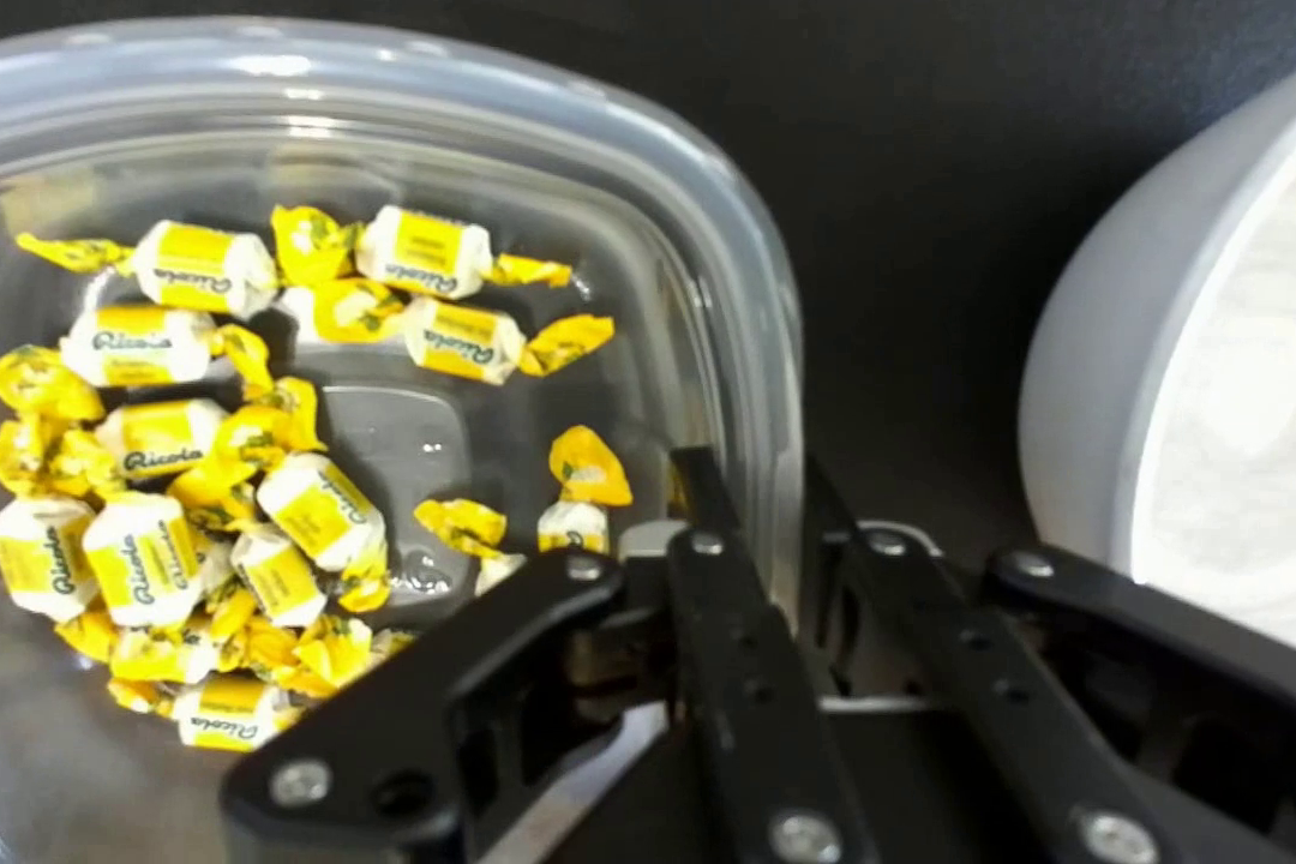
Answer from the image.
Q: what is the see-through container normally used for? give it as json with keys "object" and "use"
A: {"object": "clear plastic container", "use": "storing food or small items"}
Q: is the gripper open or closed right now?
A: looks closed, or nearly so
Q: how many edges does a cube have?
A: a cube has 12 edges.
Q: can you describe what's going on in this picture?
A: a clear plastic container holding a bunch of ricola sweets in yellow and white wrappers sits on a dark surface. a black mechanical gripper reaches in from the bottom, over the container's edge. off to the right there's part of a rounded white container.
